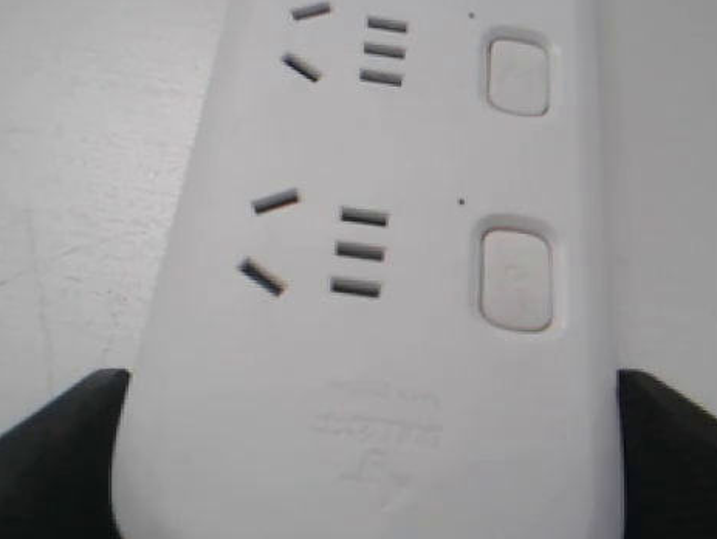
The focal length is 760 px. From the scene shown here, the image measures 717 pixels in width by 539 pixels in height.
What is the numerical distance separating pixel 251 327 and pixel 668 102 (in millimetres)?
123

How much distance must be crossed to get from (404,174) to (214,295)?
0.035 meters

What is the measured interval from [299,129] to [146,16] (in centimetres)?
7.4

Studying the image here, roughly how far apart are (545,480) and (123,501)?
53 millimetres

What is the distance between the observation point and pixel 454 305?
108 millimetres

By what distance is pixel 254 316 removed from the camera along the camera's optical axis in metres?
0.104

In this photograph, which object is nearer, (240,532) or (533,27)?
(240,532)

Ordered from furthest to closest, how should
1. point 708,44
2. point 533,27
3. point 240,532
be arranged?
point 708,44 > point 533,27 > point 240,532

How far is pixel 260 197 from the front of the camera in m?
0.112

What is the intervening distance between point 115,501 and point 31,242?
0.070 meters

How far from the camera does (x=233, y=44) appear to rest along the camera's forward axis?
127 millimetres

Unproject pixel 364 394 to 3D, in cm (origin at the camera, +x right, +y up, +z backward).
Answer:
(0.1, -1.6, -10.1)

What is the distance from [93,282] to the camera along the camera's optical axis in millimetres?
144

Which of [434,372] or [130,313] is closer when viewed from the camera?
[434,372]

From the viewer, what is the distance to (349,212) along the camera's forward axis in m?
0.114

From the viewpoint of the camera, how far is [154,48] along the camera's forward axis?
16.8 centimetres

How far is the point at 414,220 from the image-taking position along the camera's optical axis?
114 millimetres

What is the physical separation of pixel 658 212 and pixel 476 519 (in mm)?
95

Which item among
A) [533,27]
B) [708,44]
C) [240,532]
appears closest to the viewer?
[240,532]

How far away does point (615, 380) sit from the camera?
0.367 feet

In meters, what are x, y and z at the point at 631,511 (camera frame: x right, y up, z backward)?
(0.039, -0.035, -0.110)

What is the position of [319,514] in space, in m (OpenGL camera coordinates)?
(-0.005, -0.030, -0.093)

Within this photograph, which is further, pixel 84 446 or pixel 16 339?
pixel 16 339
